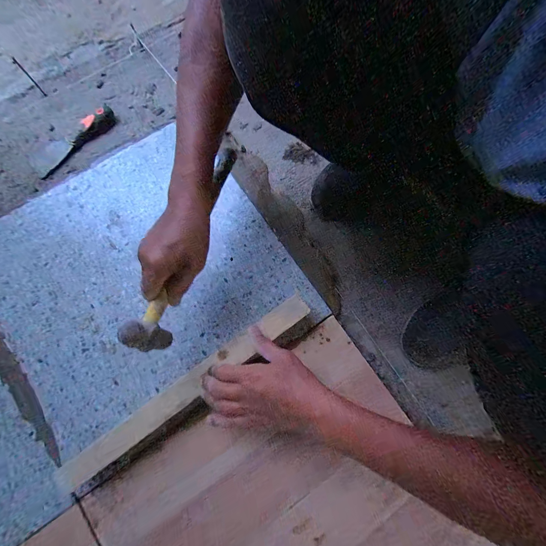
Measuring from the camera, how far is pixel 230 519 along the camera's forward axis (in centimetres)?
39.3

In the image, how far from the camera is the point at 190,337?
0.45 m

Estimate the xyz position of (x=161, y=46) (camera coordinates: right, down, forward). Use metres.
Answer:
(-0.267, -0.544, 0.611)

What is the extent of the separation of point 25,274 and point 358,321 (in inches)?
24.75

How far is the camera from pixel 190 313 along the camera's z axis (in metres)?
0.45

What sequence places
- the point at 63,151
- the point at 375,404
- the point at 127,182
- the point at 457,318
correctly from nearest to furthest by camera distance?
the point at 375,404 → the point at 457,318 → the point at 127,182 → the point at 63,151

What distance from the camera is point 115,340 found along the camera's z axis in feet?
1.46

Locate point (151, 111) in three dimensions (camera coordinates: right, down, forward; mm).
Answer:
(-275, -367, 577)

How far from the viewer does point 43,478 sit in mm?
402

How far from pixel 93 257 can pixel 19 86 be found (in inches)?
20.17

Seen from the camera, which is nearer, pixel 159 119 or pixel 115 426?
pixel 115 426

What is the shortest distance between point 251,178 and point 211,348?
13.69 inches

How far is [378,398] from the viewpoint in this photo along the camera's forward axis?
1.341 ft

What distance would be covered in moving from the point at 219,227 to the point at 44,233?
0.33 metres

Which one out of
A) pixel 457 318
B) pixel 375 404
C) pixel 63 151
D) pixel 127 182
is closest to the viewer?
pixel 375 404

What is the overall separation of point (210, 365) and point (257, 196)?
1.112ft

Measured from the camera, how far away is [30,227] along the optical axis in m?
0.48

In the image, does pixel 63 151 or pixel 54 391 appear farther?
pixel 63 151

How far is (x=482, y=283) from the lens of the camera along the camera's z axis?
1.421ft

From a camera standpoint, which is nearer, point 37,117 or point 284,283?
point 284,283

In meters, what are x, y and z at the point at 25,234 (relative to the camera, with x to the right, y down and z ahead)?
(-0.466, -0.072, 0.477)

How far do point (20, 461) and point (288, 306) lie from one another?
1.634 feet

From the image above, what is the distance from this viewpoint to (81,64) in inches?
23.73
